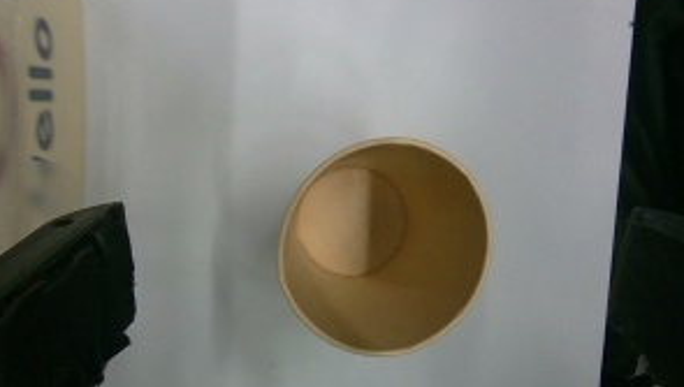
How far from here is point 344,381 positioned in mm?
254

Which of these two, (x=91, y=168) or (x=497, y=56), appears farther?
(x=497, y=56)

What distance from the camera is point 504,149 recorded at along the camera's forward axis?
0.257 metres

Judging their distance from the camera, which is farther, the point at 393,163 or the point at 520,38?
the point at 520,38

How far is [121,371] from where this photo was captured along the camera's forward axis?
237mm

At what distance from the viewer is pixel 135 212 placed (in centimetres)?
23.4

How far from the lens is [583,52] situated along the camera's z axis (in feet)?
0.850

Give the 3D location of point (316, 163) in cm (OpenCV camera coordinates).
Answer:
(-1.3, -1.4, 24.5)

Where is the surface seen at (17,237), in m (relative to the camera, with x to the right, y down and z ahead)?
(-0.107, 0.014, 0.161)

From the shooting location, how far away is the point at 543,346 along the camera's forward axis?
0.268m

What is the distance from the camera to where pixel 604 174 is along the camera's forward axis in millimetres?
264

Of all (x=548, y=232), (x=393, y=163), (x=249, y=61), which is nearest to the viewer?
(x=393, y=163)

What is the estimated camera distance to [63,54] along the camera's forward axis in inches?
7.91

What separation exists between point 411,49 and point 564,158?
9.7cm

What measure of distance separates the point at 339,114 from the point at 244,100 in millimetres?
46

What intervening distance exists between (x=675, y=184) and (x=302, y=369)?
219 mm

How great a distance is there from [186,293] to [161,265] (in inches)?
0.71
